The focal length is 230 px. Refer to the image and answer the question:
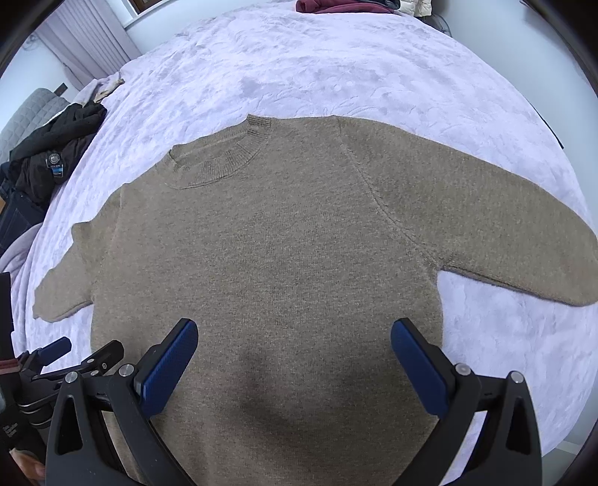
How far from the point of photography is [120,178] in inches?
12.33

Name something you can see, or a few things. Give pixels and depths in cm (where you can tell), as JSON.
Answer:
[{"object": "plush lilac bedspread", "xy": [336, 64], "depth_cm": 26.5}, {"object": "maroon garment", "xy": [336, 5]}]

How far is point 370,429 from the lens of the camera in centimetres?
12.9

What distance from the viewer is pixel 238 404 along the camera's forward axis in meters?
0.157

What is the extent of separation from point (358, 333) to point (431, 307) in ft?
0.201

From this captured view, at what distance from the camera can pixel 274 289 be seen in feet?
0.614

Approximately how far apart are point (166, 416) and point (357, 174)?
0.311 meters

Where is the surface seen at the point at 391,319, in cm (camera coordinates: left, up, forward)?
(-7.5, -5.0, 15.9)

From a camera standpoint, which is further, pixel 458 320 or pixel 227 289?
pixel 227 289

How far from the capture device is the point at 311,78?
0.867 ft

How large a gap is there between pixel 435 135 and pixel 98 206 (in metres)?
0.547

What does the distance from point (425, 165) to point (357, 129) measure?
85mm

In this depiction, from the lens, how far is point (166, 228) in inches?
9.40

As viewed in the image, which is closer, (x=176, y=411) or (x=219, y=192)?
(x=176, y=411)

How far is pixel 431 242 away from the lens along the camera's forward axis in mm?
171

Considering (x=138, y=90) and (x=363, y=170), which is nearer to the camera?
(x=363, y=170)

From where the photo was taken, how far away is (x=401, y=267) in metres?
0.170

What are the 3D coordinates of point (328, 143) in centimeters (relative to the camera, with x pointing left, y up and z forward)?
(-3.9, 12.0, 22.8)
